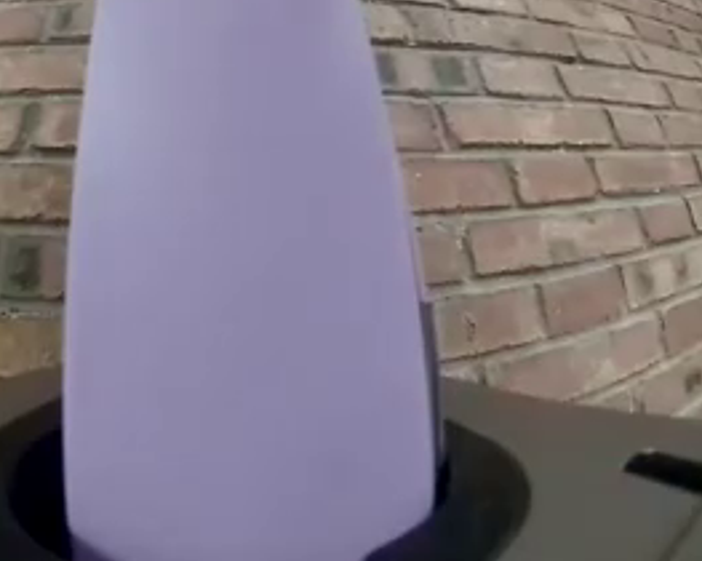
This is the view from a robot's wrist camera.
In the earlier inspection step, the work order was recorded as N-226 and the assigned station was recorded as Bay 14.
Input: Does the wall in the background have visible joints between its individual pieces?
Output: Yes, the joints are clearly visible.
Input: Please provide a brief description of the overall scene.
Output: A smooth, pale purple object with a tapered shape dominates the foreground, its lower end sitting within a dark, rounded opening in a grey surface. Behind it is a wall of reddish-brown bricks with light mortar.
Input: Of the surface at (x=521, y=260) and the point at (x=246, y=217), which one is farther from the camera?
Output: The surface at (x=521, y=260).
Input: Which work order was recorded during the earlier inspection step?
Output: The recorded work order was N-226.
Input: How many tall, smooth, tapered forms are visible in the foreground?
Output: There is one.
